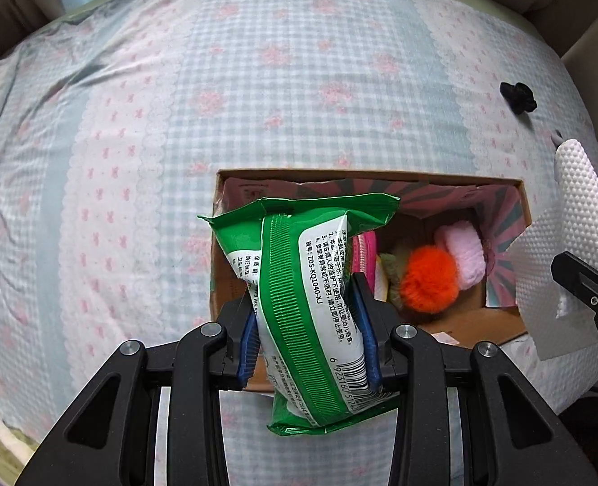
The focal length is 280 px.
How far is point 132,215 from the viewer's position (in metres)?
0.295

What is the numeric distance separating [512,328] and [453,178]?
17.3 cm

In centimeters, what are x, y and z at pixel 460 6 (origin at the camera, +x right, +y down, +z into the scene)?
(36.2, -51.5, 36.3)

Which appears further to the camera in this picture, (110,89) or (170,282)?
(110,89)

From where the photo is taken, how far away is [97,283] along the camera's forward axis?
282 mm

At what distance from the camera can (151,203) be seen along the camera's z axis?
298 mm

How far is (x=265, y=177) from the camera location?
219 millimetres

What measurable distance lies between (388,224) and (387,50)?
0.285 metres

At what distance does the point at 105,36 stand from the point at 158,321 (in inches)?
20.76

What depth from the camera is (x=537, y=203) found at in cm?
32.5

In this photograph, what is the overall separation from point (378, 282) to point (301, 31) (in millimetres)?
381

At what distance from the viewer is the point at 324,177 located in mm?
220

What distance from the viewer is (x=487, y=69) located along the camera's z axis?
0.349 metres

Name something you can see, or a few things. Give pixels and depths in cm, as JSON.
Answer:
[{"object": "open cardboard box", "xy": [367, 177], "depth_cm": 22.1}, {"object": "orange fluffy ball", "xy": [428, 280], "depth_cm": 25.3}]

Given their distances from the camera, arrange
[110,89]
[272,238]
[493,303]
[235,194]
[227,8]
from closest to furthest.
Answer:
[272,238] → [235,194] → [493,303] → [110,89] → [227,8]

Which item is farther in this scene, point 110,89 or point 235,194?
point 110,89

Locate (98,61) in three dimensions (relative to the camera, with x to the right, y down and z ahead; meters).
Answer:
(-0.368, -0.306, 0.315)

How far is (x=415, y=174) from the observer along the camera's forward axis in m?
0.219
